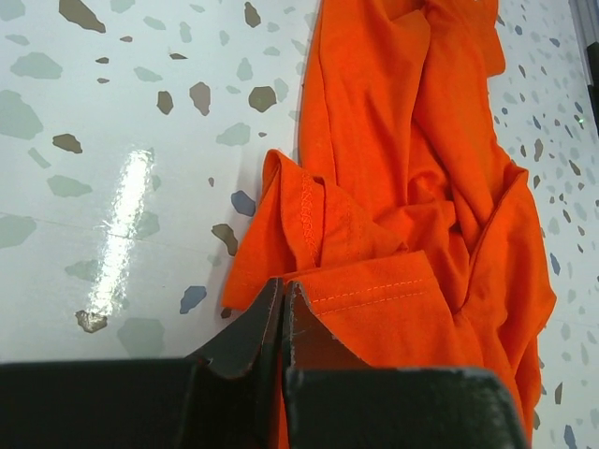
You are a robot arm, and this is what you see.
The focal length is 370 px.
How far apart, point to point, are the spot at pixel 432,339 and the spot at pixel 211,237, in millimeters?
120 mm
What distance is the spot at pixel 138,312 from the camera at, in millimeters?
163 mm
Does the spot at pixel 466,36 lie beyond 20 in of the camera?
no
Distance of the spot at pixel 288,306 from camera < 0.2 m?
yes
